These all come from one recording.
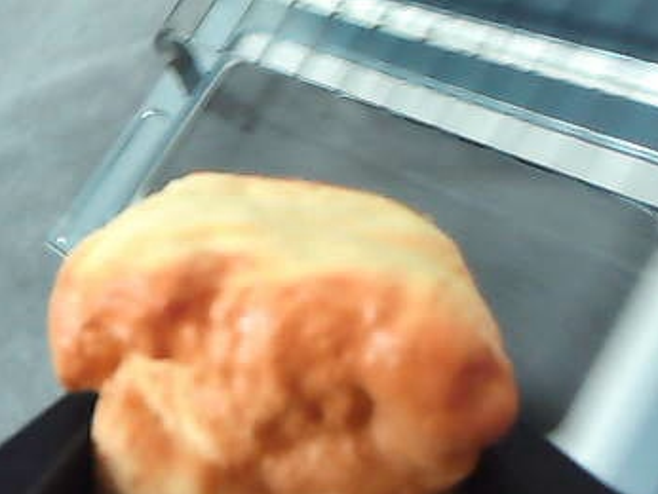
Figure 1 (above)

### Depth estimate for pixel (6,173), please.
51.7 cm

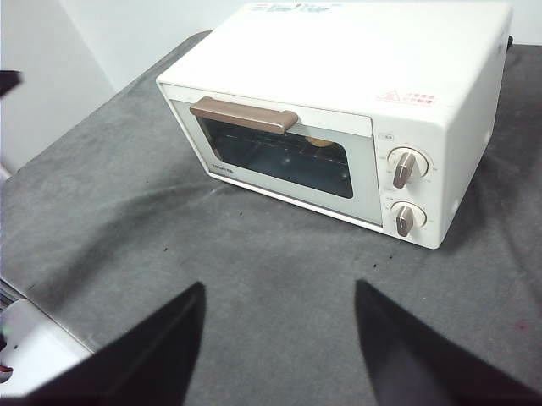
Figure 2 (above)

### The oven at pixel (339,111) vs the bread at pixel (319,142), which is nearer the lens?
the oven

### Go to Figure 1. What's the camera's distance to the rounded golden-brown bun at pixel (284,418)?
8.4 cm

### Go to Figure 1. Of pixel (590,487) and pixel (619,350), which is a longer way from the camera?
pixel (619,350)

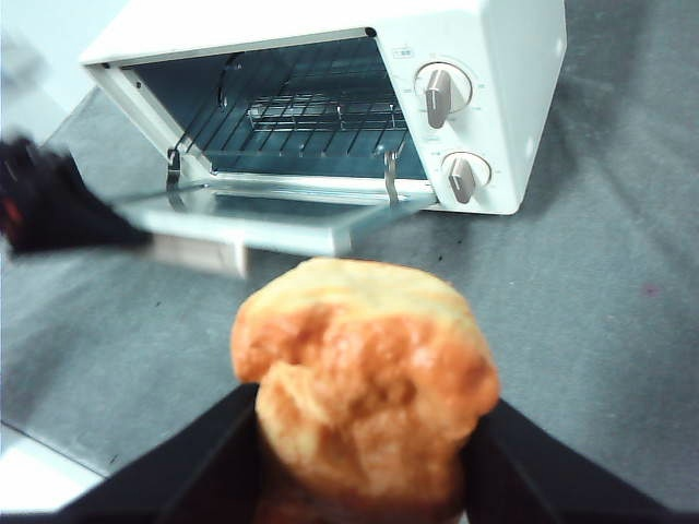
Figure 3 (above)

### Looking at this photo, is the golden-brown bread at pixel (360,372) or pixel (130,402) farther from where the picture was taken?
pixel (130,402)

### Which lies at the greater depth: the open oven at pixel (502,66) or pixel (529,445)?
the open oven at pixel (502,66)

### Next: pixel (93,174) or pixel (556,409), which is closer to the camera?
pixel (556,409)

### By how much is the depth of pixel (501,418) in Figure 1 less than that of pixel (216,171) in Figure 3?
44.4 cm

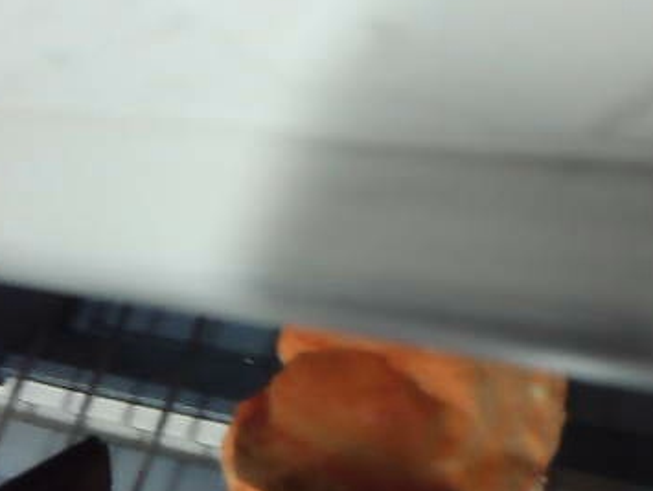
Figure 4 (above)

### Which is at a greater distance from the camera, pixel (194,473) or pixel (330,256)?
pixel (194,473)

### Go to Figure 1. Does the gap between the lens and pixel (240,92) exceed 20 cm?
yes

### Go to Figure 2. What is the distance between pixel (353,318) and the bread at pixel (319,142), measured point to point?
19.8 cm

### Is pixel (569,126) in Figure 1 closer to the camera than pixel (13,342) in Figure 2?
yes

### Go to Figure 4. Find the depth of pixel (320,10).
6.2 cm

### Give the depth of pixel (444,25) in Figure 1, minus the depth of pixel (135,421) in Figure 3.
-8.8 cm

